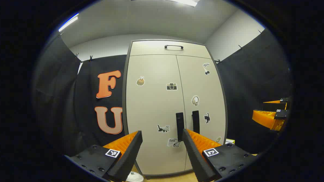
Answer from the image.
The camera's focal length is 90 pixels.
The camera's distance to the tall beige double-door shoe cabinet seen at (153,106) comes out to 35.5 centimeters.
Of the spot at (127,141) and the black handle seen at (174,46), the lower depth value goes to the spot at (127,141).
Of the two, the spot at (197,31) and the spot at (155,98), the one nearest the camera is the spot at (155,98).
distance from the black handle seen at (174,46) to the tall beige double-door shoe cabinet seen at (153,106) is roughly 42.9 centimeters
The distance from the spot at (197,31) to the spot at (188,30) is 25.8 centimeters.
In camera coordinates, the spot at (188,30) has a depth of 174.6 centimeters.
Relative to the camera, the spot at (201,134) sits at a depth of 34.1 centimeters.
